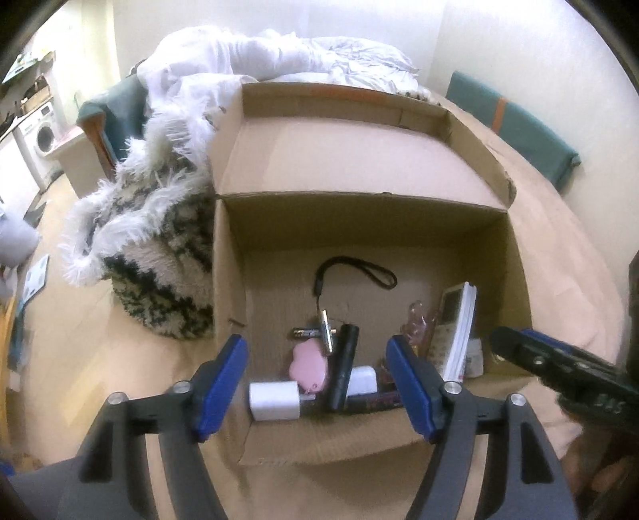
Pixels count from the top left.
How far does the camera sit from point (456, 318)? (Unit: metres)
0.225 m
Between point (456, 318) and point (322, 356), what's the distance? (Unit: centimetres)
14.4 cm
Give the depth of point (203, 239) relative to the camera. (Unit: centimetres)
21.6 cm
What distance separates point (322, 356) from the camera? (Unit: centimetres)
21.9 cm
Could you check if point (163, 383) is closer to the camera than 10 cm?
No
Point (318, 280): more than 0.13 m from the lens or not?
Yes
